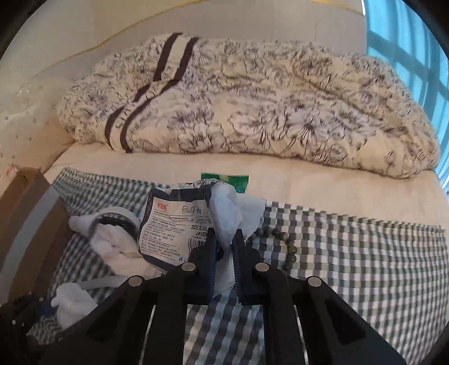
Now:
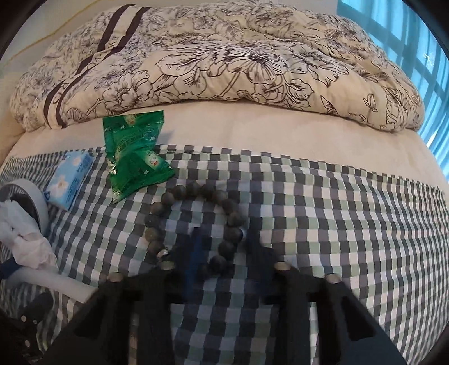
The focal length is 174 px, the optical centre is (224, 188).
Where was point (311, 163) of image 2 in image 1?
[338, 216]
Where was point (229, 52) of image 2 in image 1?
[287, 118]
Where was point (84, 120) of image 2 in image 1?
[154, 151]
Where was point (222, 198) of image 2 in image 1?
[285, 238]
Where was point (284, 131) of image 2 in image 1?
[324, 188]
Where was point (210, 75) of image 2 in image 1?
[273, 138]
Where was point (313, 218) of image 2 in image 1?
[335, 251]
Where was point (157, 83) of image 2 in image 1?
[230, 138]
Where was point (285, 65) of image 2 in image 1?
[328, 131]
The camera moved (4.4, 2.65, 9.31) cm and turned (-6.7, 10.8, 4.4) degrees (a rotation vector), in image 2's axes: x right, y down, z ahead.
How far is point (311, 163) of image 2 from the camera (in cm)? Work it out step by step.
In image 1: (338, 216)
Lens distortion: too large to triangulate
Estimated depth: about 14.9 cm
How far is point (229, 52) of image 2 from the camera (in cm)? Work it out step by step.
In image 1: (287, 118)
Lens distortion: too large to triangulate
Estimated depth: about 19.5 cm
